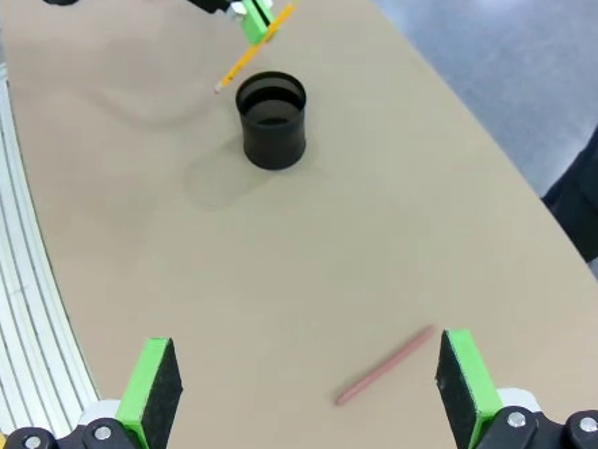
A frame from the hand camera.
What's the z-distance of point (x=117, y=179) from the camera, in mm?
623 mm

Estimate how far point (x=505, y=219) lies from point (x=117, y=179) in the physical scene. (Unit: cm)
51.2 cm

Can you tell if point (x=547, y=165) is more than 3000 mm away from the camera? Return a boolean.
False

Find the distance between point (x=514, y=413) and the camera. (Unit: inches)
3.8 in

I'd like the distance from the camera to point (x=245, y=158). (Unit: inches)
25.0 in

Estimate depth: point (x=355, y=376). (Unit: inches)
20.6 in

